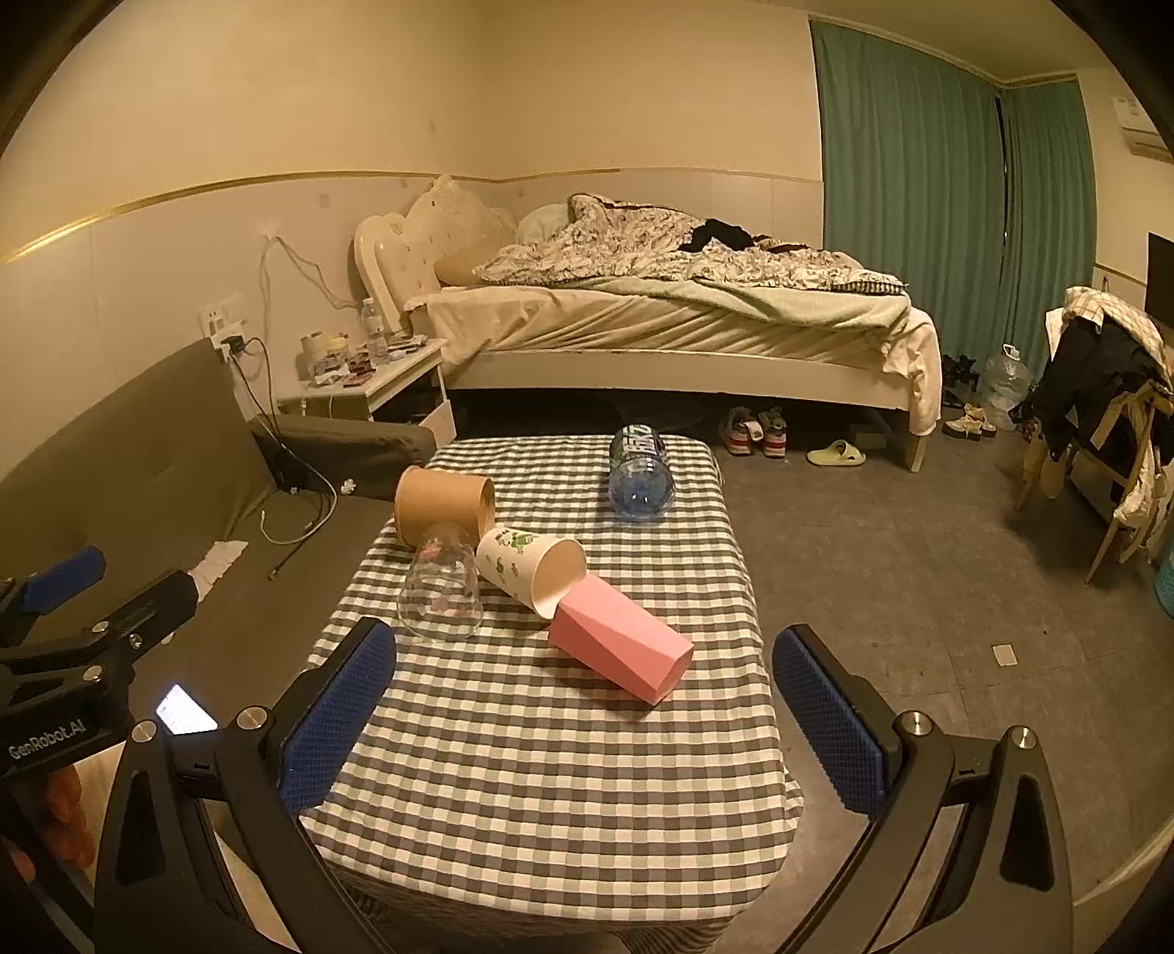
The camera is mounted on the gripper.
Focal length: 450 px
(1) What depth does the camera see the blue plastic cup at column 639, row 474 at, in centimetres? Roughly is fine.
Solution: approximately 47 centimetres
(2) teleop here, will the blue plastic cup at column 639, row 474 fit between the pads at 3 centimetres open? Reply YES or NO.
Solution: NO
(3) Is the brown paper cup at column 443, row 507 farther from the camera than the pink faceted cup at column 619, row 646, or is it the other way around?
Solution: the brown paper cup
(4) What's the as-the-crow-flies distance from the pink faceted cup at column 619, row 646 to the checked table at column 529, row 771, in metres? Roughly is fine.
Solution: approximately 0.11 metres
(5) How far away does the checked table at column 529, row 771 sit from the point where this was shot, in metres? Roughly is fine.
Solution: approximately 0.27 metres
